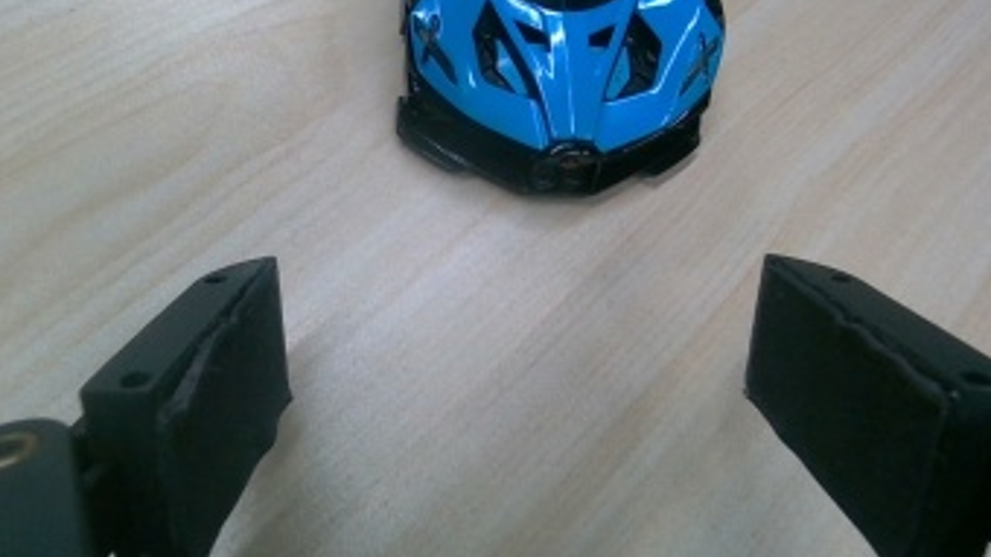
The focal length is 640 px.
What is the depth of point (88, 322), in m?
0.12
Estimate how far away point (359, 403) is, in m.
0.12
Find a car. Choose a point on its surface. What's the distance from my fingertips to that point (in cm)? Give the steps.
Where the fingertips would meet: at (509, 296), depth ≈ 11.4 cm
Car: at (563, 13), depth ≈ 13.1 cm
Forward = object depth - fingertip depth = 13.1 - 11.4 = 1.7 cm
Right of the fingertips ≈ 1.3 cm
Down from the fingertips ≈ -5.7 cm
Distance = sqrt(forward^2 + right^2 + down^2) = sqrt(1.7^2 + 1.3^2 + (-5.7)^2) = 6.1 cm
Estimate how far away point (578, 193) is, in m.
0.14
